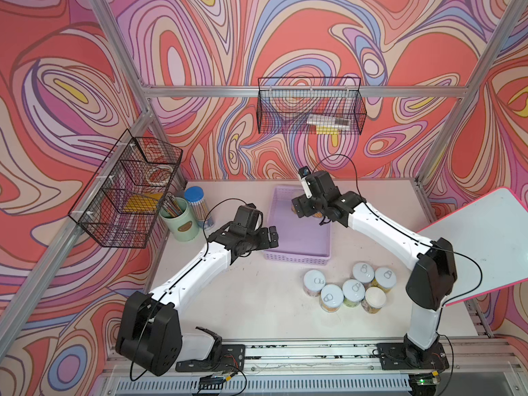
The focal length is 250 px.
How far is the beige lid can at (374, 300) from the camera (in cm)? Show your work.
Edge pixels: (367, 312), (380, 287)
Real size ≈ 8.8 cm
Apparent size = √((380 − 367)² + (312 − 287)²) = 28 px
Depth = focal length × real size / apparent size = 250 × 8.8 / 28 = 78.6 cm
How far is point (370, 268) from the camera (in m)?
0.88
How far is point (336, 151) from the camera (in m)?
1.15
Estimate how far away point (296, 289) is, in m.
0.89
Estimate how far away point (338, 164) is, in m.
1.20
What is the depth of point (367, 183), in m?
1.24
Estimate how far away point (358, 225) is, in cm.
58.4
